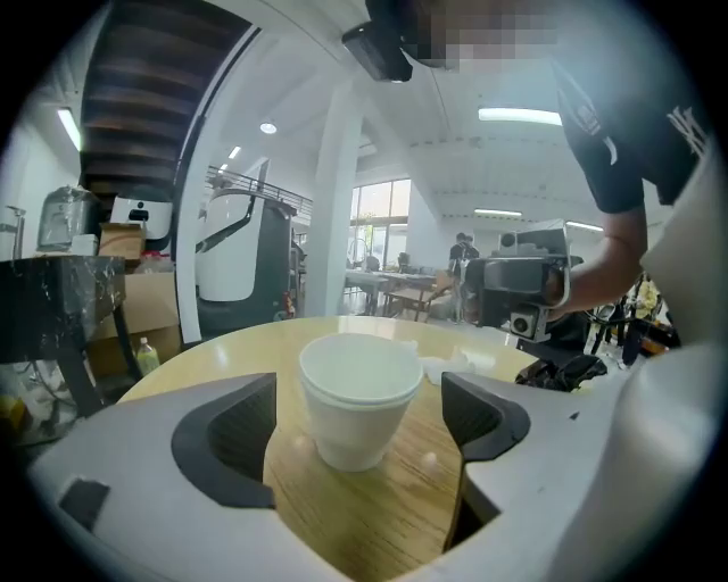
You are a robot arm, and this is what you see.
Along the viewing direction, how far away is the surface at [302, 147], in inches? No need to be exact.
About 197in.
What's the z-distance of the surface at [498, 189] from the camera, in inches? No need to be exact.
Roughly 114in from the viewpoint.
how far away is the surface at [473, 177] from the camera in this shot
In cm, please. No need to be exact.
It's roughly 278cm from the lens.
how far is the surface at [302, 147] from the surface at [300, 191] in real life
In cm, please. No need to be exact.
Just about 191cm.
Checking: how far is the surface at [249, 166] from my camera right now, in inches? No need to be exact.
Approximately 194in.
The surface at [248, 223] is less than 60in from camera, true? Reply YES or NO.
YES
